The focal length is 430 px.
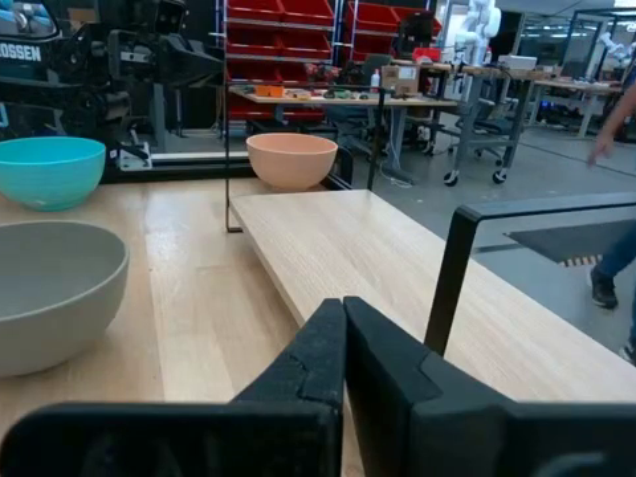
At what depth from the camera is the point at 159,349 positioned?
331 millimetres

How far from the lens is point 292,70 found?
4312mm

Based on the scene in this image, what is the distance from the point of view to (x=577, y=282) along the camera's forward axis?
2.38m

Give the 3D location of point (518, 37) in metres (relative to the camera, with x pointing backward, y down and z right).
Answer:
(-4.954, -2.267, 2.261)

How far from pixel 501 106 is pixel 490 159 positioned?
53.6 centimetres

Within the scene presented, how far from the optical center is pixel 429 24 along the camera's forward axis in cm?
427.4

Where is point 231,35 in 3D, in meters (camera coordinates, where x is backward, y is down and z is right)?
(-3.992, -1.904, -0.816)

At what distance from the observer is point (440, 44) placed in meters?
4.39

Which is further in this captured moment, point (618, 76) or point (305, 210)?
point (618, 76)

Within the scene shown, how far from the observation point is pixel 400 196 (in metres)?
3.37

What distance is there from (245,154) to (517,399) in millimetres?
674

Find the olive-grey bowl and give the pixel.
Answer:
(4,292)

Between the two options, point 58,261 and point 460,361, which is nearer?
point 460,361

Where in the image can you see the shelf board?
(403, 292)

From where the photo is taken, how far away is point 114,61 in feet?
1.63

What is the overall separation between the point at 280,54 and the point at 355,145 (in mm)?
1163

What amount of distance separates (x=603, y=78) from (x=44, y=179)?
629.9 cm

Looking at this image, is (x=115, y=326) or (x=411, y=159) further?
(x=411, y=159)

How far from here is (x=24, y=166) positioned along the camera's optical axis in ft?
1.59
